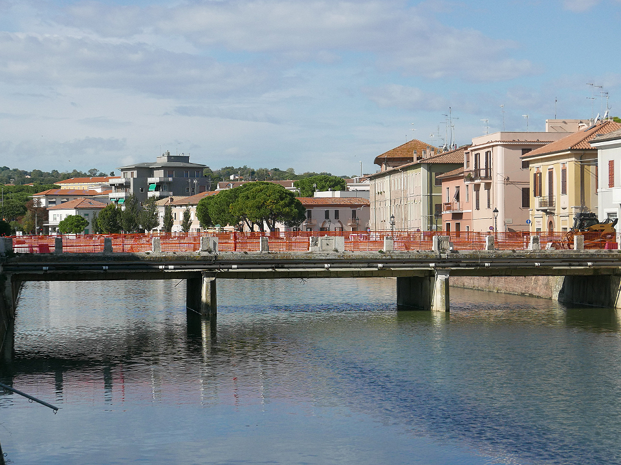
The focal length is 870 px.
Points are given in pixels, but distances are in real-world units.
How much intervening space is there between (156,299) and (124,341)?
73.8ft

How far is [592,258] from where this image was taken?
50.1 meters

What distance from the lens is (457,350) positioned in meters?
36.4

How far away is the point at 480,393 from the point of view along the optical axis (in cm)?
2792

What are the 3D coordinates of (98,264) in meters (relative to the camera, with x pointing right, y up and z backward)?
(-11.22, -1.69, -45.38)

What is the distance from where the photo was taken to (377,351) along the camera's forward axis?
36367mm

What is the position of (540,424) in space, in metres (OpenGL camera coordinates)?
(6.28, -5.26, -23.99)

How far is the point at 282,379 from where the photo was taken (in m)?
31.0

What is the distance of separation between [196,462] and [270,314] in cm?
2977

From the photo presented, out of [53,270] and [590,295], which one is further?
[590,295]

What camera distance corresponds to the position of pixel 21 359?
3470 centimetres

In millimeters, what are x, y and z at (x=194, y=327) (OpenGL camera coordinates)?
(-5979, -4881, -44445)

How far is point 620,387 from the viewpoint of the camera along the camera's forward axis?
94.9ft

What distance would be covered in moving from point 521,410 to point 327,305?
30921mm

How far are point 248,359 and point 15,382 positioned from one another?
30.2 ft

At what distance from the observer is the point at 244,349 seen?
37164mm

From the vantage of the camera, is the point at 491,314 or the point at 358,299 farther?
the point at 358,299

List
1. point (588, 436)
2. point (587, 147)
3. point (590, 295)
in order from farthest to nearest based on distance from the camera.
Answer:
point (587, 147)
point (590, 295)
point (588, 436)

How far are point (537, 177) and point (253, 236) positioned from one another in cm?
3326

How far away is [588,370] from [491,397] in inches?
258

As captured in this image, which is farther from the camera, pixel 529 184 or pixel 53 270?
pixel 529 184

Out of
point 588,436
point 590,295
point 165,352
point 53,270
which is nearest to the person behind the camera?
point 588,436

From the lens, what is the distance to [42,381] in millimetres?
30363
